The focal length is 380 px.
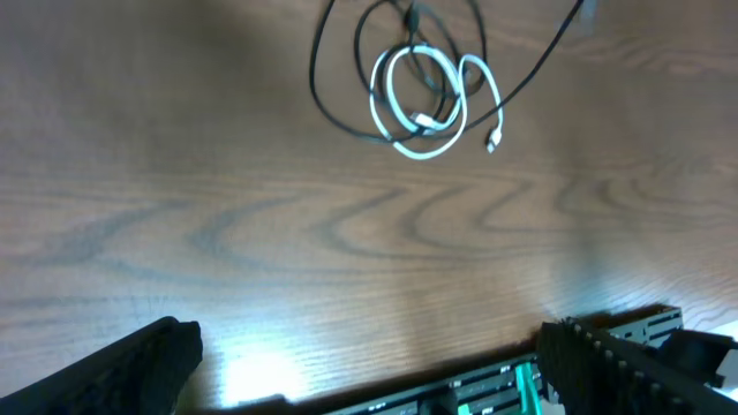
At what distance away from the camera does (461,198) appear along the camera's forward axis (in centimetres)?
44.9

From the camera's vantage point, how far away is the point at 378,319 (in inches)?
15.58

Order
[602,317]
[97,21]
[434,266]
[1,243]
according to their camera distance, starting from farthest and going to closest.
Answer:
1. [602,317]
2. [434,266]
3. [97,21]
4. [1,243]

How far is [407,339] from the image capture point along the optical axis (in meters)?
0.407

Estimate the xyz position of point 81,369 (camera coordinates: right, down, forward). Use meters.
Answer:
(-0.050, 0.028, 0.064)

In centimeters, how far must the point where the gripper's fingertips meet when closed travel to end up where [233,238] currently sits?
27.9

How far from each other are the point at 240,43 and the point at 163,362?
13.73 inches

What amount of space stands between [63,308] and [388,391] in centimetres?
30.1

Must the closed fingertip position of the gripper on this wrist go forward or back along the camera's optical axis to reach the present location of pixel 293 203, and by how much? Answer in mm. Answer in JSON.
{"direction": "forward", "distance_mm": 273}

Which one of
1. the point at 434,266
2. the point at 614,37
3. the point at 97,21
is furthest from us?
the point at 614,37

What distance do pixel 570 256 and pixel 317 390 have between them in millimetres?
376

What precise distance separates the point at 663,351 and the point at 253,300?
43.2 cm

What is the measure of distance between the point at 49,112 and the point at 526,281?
1.709 feet

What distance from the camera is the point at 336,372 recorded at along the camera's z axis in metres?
0.373

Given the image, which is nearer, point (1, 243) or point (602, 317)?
point (1, 243)

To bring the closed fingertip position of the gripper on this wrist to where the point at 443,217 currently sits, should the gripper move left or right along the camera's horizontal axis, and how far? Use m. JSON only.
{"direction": "right", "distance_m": 0.084}

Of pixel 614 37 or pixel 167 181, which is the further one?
pixel 614 37

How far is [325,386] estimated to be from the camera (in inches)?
14.48

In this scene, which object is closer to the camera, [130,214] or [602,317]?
[130,214]

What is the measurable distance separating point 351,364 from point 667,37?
0.752 metres

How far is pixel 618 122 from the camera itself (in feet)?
1.893

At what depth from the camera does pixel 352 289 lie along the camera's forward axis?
38.6 cm

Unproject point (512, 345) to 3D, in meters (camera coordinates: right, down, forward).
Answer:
(0.175, 0.170, 0.463)

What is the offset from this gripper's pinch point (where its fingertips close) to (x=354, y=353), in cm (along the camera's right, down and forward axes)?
(-1.6, 11.5, 28.7)

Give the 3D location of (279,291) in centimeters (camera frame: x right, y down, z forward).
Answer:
(-8.8, 7.9, 35.8)

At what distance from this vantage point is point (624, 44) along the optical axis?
0.597m

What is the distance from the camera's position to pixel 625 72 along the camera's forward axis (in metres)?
0.592
